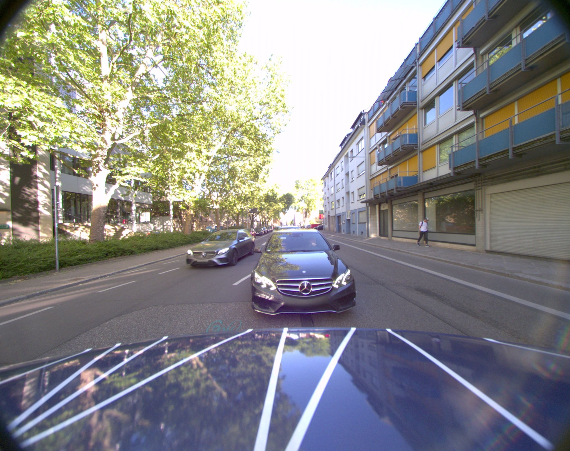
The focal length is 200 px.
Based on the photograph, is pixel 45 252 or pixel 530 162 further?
pixel 45 252

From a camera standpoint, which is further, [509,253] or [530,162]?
[509,253]

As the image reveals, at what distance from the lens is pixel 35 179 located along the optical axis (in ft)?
43.7

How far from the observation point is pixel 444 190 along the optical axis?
1115cm

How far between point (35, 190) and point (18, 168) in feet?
4.84

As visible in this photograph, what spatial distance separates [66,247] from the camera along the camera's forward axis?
8.74 m

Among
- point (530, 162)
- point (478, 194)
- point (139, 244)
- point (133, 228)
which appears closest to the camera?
point (530, 162)

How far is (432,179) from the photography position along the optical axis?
473 inches

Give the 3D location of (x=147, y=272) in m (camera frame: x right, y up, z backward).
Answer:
(-5.83, -1.86, -8.44)

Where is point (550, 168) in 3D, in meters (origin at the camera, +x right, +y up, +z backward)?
(8.67, 1.95, -6.55)

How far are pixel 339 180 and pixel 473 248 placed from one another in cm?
2536

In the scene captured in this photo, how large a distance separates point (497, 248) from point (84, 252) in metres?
18.0

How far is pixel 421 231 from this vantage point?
39.9 ft

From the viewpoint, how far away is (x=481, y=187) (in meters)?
8.92

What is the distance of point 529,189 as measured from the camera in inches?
284

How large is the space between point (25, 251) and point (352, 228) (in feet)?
89.1

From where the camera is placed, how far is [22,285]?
6.43 metres

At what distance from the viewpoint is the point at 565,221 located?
6324 mm

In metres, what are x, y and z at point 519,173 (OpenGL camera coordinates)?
(8.76, 2.04, -7.51)

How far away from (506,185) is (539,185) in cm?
105

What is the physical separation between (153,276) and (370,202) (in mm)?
17863

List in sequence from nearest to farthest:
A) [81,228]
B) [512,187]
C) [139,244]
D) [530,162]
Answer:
[530,162], [512,187], [139,244], [81,228]
